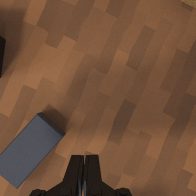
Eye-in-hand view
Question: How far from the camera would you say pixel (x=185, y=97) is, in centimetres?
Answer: approximately 19.0 cm

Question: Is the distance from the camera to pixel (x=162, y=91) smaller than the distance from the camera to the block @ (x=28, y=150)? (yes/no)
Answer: no

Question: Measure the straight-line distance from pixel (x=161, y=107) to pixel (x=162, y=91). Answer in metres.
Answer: approximately 0.018 m

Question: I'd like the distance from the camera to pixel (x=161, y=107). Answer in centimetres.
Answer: approximately 18.9 cm

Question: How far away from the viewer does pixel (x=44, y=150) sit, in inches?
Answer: approximately 6.5 in

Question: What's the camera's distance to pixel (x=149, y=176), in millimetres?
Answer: approximately 187 mm

